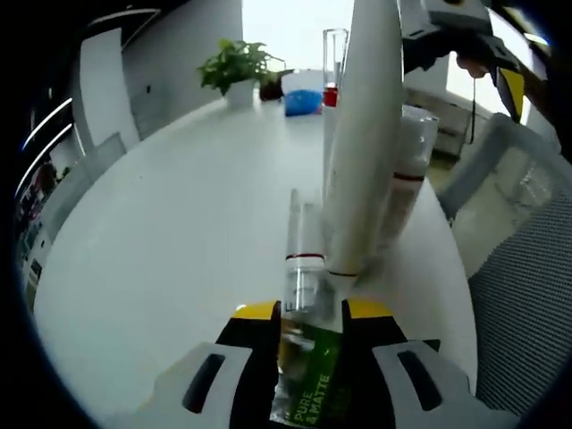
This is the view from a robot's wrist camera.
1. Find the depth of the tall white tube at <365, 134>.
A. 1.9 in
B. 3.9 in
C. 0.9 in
A. 1.9 in
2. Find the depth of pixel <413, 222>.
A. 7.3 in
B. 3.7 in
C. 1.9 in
A. 7.3 in
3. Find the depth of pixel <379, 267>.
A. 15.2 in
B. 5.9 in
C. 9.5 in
B. 5.9 in
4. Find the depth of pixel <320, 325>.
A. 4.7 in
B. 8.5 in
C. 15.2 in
A. 4.7 in
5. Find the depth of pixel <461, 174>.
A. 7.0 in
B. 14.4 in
A. 7.0 in
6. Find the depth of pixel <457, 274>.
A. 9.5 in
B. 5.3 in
B. 5.3 in
